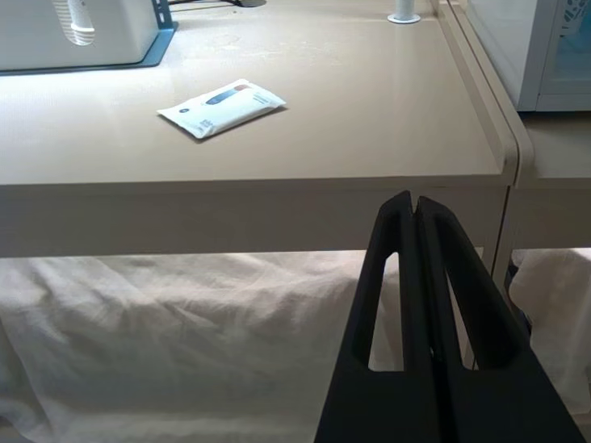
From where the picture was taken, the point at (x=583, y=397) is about 0.813 metres away.
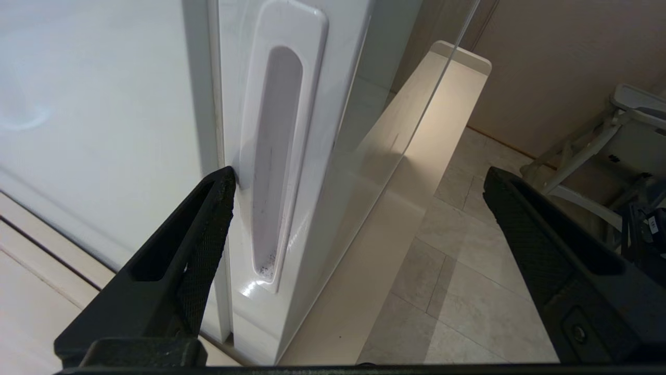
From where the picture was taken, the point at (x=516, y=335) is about 1.385 metres away.
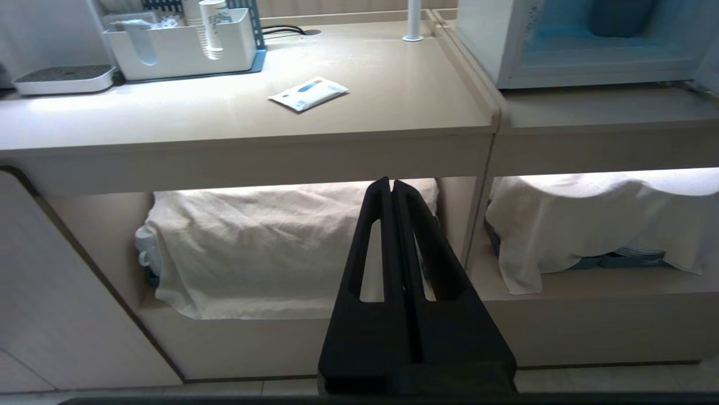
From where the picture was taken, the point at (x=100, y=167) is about 0.633 metres away.
